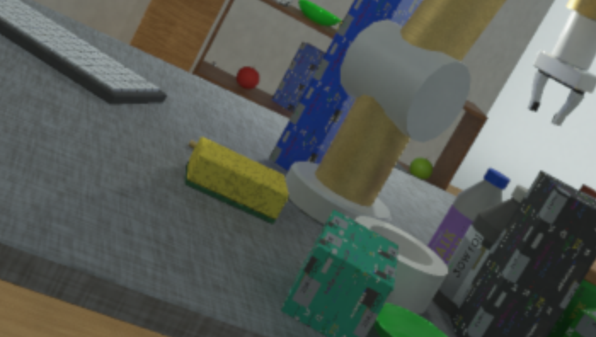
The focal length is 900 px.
Question: Between the sponge seen at column 235, row 181 and the box seen at column 344, row 281, what's the distance?
Options: 9.0 in | 5.3 in
Answer: 9.0 in

Question: How far away from the viewer does pixel column 322, row 251 sit?
Options: 14.7 in | 29.3 in
Answer: 29.3 in

Question: Do you think the box seen at column 344, row 281 or the sponge seen at column 235, row 181 is closer to the camera?
Options: the box | the sponge
Answer: the box

Question: What's the straight distance from pixel column 283, row 142 over to pixel column 309, row 102?
Options: 1.6 in | 2.4 in | 1.1 in
Answer: 2.4 in

Question: How far away from the viewer does pixel column 567, row 106 sit?
Options: 50.8 in | 101.1 in
Answer: 50.8 in

Question: What is the distance between pixel column 31, row 310 and pixel column 58, row 41, measured point to point?
Options: 21.9 in | 45.6 in | 94.6 in
Answer: 45.6 in

Question: Could you check if pixel column 58, row 41 is closer to the camera than 18 in?
Options: No | Yes
Answer: No

Question: Depth-wise, how much farther is pixel column 31, row 310 than pixel column 283, row 142?
Options: 53.2 in | 37.5 in
Answer: 37.5 in

